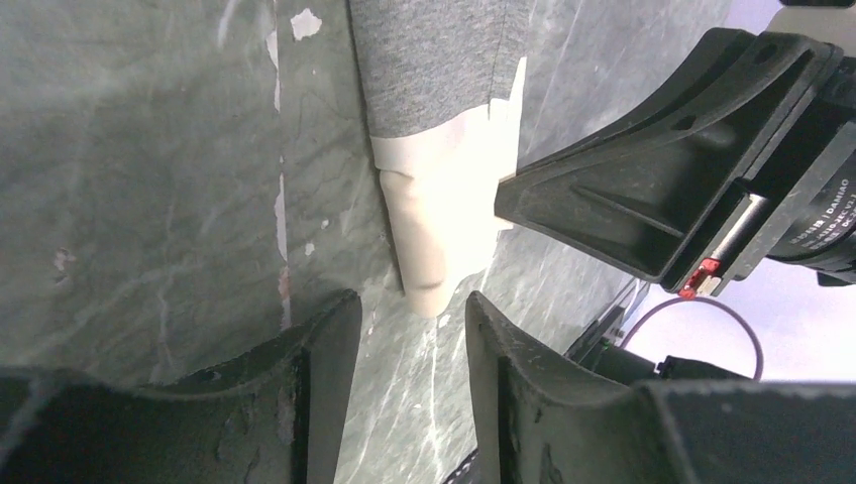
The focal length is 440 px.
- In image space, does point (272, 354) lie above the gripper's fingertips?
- no
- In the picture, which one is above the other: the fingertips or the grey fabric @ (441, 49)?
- the grey fabric @ (441, 49)
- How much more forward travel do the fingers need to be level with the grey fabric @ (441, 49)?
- 4 cm
